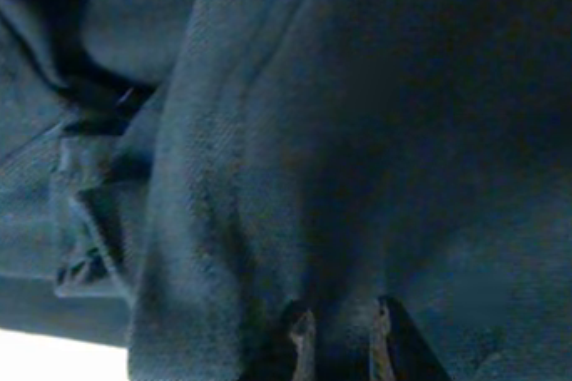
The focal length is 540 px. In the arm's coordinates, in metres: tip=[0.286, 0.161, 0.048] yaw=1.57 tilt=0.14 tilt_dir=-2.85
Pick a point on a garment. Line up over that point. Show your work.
Garment: pixel (236, 79)
Where the gripper would land: (345, 279)
Offset right in the image ~ -0.022 m
Offset up in the image ~ 0.041 m
Image right, in the arm's axes = (cos(yaw), sin(yaw)) = (cos(1.57), sin(1.57)) = (0.001, 1.000)
Image up, in the arm's axes = (-sin(yaw), cos(yaw)) = (-1.000, 0.001)
Move = offset right * image right + offset up * image up = -0.022 * (0.001, 1.000) + 0.041 * (-1.000, 0.001) = (-0.041, -0.022) m
Target = tip + move = (0.286, 0.161) + (-0.041, -0.022) = (0.245, 0.139) m
Distance to move = sqrt((-0.041)**2 + (-0.022)**2) = 0.047 m
Lined up to begin with (within 0.02 m)? 0.047 >= 0.02, so no
